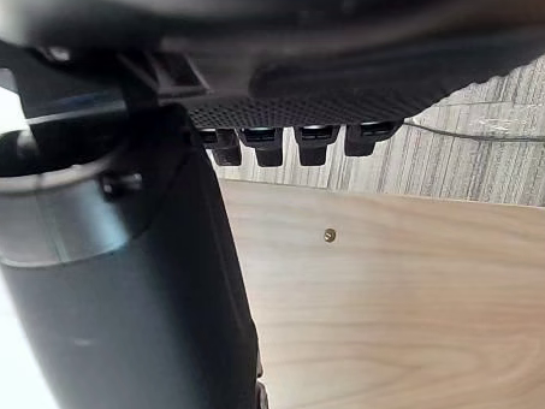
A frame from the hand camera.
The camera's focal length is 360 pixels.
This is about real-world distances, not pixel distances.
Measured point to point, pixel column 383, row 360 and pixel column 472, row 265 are 9.2 cm apart.
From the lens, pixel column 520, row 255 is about 26.2 cm away.
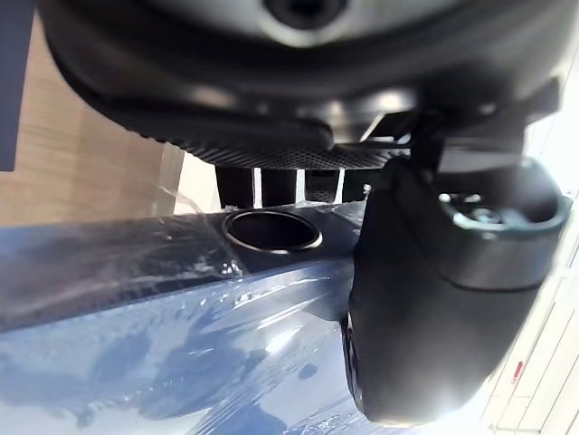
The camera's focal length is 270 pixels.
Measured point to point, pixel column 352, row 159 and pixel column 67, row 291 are 7.5 cm apart.
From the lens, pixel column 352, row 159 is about 7.2 cm away.
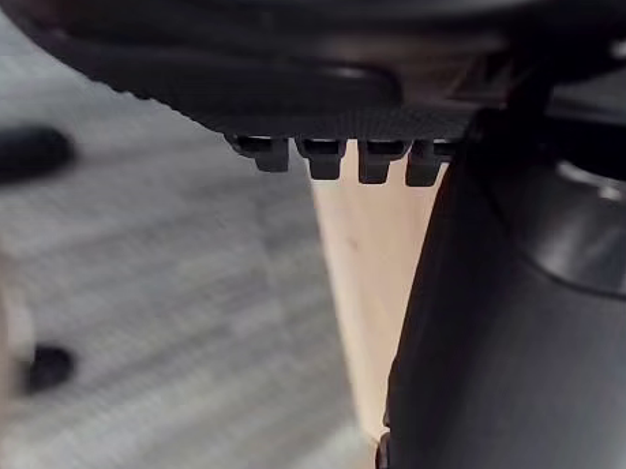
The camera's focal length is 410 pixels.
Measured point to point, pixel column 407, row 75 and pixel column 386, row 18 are 0.9 cm apart.
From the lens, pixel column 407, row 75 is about 5.0 cm away.
